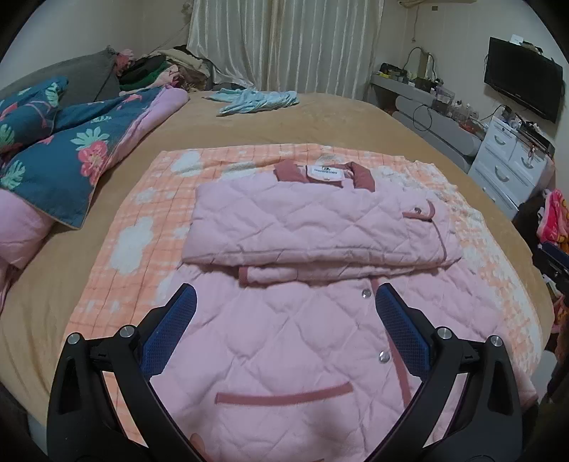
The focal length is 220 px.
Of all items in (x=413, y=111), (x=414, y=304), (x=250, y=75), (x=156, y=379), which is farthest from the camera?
(x=250, y=75)

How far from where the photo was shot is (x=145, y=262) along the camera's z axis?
320 millimetres

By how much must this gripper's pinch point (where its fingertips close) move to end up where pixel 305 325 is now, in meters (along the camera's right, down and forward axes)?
(0.026, 0.083, 0.112)

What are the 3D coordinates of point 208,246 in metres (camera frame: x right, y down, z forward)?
(-0.101, 0.026, 0.281)

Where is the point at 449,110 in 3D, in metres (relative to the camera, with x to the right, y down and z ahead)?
(1.574, -1.107, 1.415)

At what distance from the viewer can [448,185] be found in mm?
582

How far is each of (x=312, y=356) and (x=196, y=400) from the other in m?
0.14

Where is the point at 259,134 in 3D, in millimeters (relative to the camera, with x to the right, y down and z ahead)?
(-86, -327, 727)

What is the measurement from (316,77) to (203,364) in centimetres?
282.2

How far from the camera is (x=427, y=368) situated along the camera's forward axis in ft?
0.17

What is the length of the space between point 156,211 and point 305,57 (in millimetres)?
2546

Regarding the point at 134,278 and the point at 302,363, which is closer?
the point at 302,363

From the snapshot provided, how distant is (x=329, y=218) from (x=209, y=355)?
0.799 ft

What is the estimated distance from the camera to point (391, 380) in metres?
0.18

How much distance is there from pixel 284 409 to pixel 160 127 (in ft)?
3.51

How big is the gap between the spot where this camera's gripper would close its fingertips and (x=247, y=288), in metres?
0.16

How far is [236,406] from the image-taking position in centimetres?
16.0

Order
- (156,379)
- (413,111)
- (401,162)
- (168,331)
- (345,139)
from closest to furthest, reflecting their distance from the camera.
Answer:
(168,331)
(156,379)
(401,162)
(345,139)
(413,111)

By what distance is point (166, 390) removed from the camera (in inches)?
6.10

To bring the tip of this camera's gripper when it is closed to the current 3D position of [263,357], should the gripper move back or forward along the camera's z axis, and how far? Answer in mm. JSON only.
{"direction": "forward", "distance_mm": 78}

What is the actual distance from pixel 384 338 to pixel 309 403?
0.12 metres

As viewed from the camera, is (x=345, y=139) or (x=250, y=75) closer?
(x=345, y=139)

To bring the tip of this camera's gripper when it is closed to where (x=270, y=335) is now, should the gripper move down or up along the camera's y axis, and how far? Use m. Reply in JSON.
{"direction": "down", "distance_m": 0.090}

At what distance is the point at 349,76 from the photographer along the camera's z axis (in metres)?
2.18

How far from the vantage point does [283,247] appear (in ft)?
0.91

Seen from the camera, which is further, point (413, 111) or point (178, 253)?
point (413, 111)

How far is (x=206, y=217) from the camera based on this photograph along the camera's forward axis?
0.32 meters
